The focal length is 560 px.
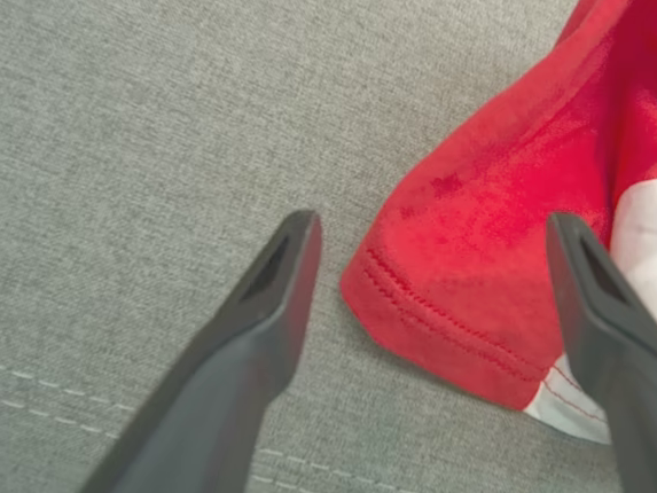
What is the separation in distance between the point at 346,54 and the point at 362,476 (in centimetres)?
11.8

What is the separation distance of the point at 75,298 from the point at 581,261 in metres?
0.115

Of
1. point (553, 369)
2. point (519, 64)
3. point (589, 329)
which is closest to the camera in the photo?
point (589, 329)

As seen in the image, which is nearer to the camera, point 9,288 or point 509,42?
point 9,288

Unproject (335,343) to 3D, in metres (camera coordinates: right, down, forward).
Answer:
(0.002, 0.025, 0.149)

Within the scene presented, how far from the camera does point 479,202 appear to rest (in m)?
0.143

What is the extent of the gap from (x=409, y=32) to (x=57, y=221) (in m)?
0.113

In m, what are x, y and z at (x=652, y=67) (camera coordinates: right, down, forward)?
(0.086, -0.048, 0.136)

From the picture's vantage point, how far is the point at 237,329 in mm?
79

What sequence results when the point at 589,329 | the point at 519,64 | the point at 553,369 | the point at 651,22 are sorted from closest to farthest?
the point at 589,329, the point at 651,22, the point at 553,369, the point at 519,64

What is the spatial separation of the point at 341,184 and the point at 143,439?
0.100 meters

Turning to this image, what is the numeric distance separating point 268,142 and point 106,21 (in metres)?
0.053

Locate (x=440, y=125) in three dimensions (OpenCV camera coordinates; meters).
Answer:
(0.034, -0.037, 0.167)

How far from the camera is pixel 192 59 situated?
15.6 cm

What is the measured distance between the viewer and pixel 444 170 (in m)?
0.131

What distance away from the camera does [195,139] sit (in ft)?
0.496

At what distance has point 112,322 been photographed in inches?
5.65

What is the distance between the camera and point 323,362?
0.149 m

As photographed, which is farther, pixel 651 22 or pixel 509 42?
pixel 509 42

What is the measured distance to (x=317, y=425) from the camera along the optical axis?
148 millimetres

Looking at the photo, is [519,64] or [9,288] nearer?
[9,288]

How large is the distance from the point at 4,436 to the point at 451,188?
119 mm

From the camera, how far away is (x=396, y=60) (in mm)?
170
